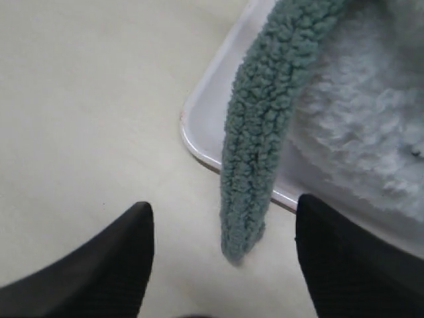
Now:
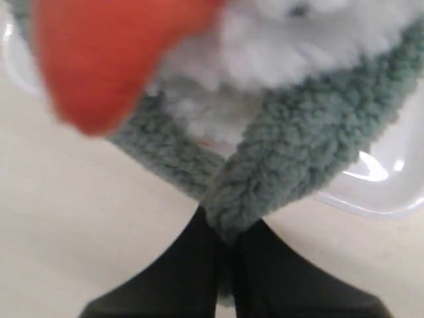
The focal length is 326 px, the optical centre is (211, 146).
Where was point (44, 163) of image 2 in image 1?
[195, 222]
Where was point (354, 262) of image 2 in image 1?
out of view
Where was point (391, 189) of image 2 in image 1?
out of view
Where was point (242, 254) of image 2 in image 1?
on the gripper
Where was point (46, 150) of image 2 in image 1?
[199, 209]
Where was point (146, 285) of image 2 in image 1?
on the gripper
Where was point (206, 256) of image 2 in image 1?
on the gripper
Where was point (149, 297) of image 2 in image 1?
on the gripper
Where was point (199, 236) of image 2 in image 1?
on the gripper
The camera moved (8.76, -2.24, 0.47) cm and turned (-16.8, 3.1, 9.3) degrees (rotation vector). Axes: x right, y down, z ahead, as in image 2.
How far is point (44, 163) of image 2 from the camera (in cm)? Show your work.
Match in image 1: (195, 222)
Lens distortion: small
With the camera's turn undone = (195, 222) rotated by (16.8, -3.1, -9.3) degrees = (182, 128)
Disparity in x = 182 - 44 = 138 px
Pixels from centre = 182 - 211 = -29 px
Depth = (focal length * move right - pixels from centre * move ahead) / disparity = (326 * 8.76 - (-29) * 0.47) / 138 = (2855.76 - (-13.63)) / 138 = 2869.39 / 138 = 20.8 cm
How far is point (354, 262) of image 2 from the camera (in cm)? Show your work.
Match in image 1: out of view, so can't triangulate
Estimated depth: about 19.1 cm
